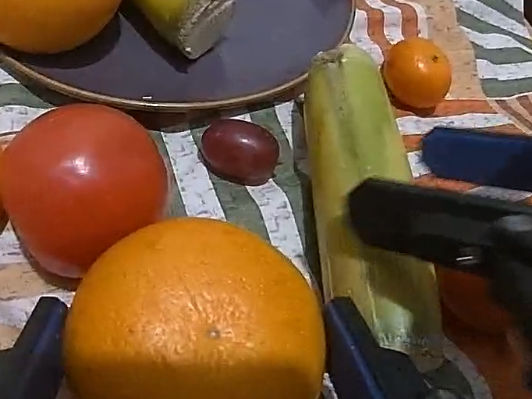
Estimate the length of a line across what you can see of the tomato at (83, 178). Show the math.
True size: about 4.4 cm
Endpoints: (15, 229), (147, 132)
Size in pixels = sqrt((147 - 15)^2 + (229 - 132)^2) = 164 px
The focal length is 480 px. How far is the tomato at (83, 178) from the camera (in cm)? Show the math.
Distance from the camera = focal length * true size / size in pixels = 480 * 4.4 / 164 = 12.9 cm
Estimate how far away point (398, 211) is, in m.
0.114
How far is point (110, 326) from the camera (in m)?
0.094
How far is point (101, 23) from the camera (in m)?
0.181
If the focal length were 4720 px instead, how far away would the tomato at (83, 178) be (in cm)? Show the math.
Distance from the camera = focal length * true size / size in pixels = 4720 * 4.4 / 164 = 126.6 cm
